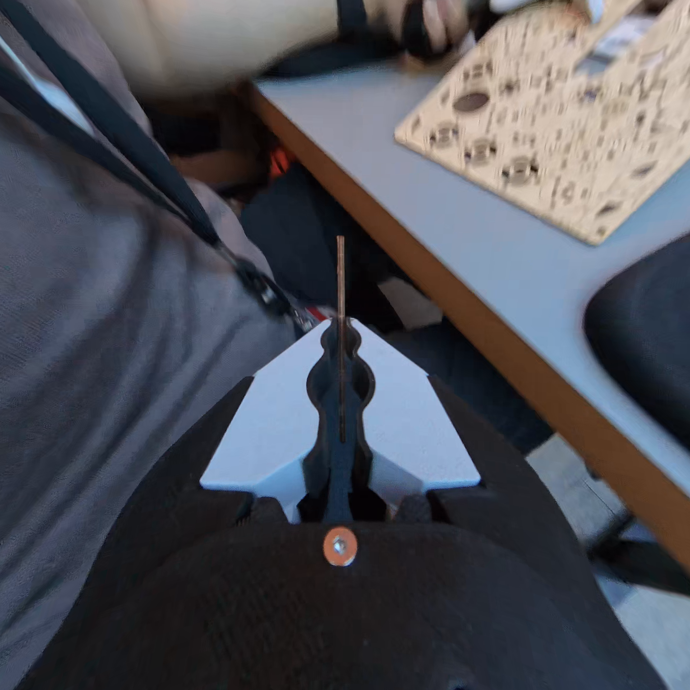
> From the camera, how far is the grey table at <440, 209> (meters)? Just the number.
0.187
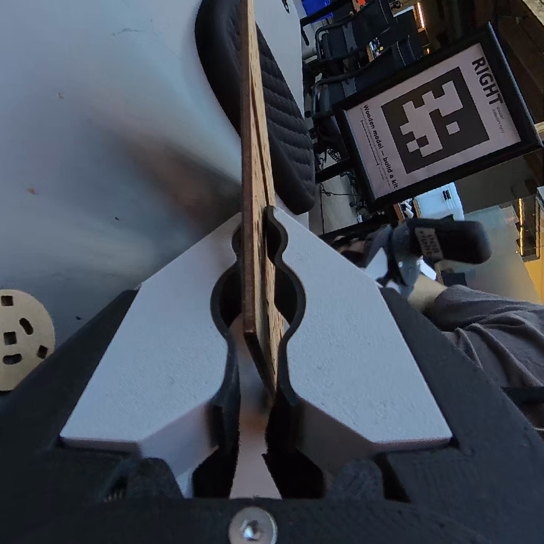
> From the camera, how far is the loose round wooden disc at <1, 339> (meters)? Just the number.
0.104
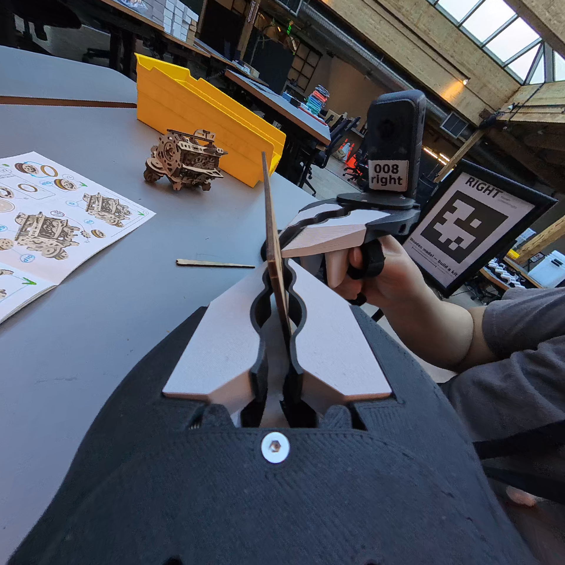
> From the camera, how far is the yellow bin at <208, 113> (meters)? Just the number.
0.450
